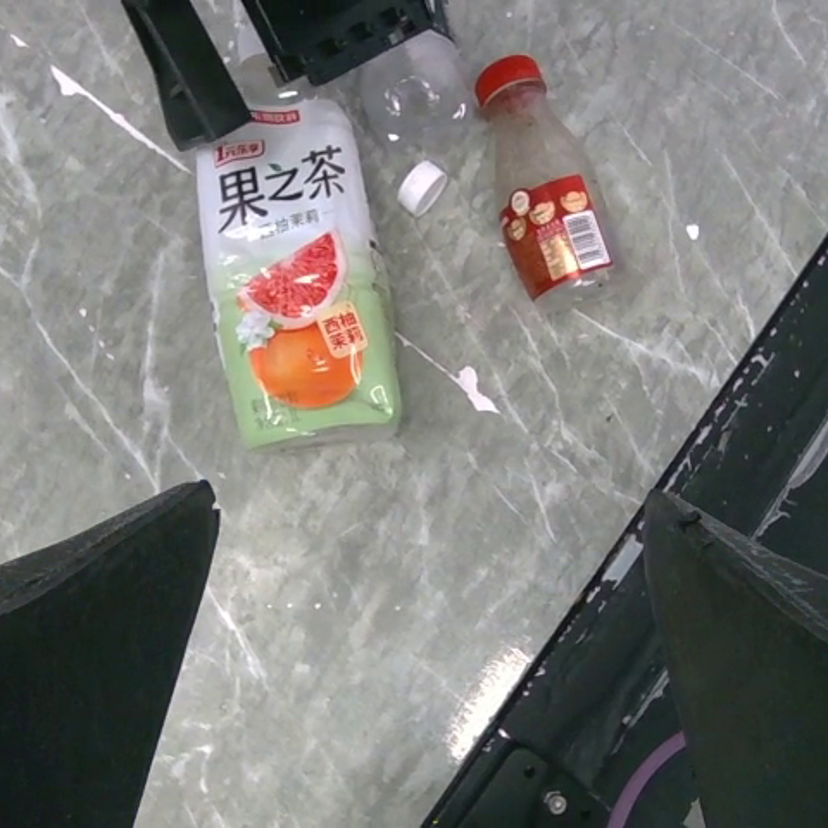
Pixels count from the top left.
Input: If the gripper wants to steer clear of the bottle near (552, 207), which way should it move laterally?
Output: left
Input: Seen from the wrist camera, is moving the bottle toward the white cap near (425, 181) a move to the right or to the left?
Output: left
